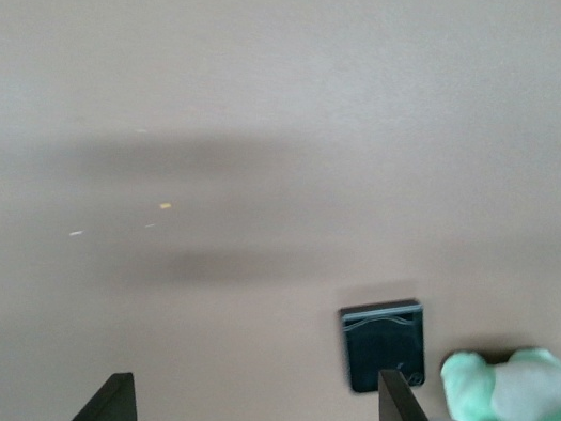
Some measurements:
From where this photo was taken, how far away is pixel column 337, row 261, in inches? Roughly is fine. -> 14 in
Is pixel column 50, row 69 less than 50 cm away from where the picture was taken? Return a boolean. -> true
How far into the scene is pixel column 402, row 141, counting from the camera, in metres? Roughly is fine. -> 0.34 m
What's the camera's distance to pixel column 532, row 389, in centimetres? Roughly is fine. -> 30 cm
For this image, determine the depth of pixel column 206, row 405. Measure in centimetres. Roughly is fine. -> 39 cm
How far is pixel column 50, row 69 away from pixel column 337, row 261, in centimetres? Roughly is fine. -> 28 cm
